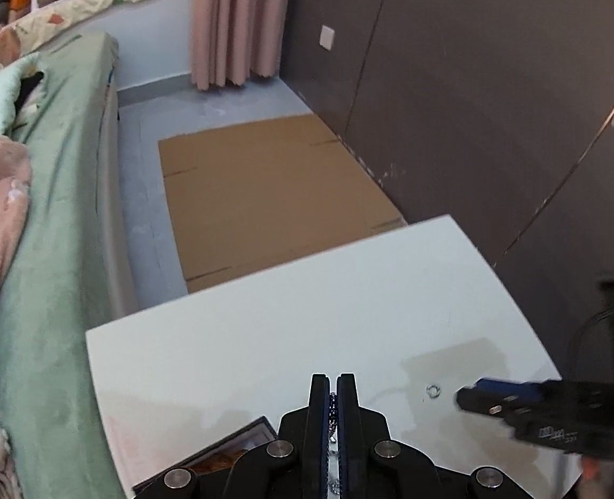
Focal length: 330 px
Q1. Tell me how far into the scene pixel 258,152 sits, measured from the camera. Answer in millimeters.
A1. 1176 millimeters

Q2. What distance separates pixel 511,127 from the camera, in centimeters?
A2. 59.5 centimeters

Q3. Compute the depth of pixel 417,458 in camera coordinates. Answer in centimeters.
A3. 6.5 centimeters

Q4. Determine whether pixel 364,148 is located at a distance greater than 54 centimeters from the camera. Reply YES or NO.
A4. YES

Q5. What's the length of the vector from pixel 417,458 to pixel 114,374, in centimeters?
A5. 27.1 centimeters

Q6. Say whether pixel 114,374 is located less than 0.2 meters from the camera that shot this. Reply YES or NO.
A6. NO

